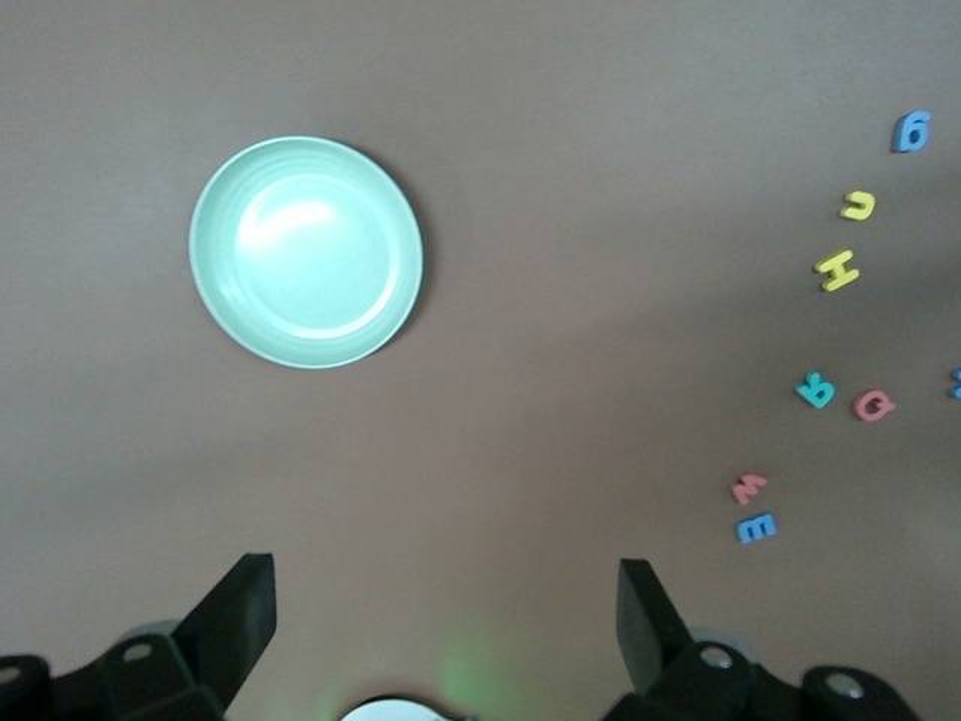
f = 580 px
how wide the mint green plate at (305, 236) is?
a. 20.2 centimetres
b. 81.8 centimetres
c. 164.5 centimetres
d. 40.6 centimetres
a
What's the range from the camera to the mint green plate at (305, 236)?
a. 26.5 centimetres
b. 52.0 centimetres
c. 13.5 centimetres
b
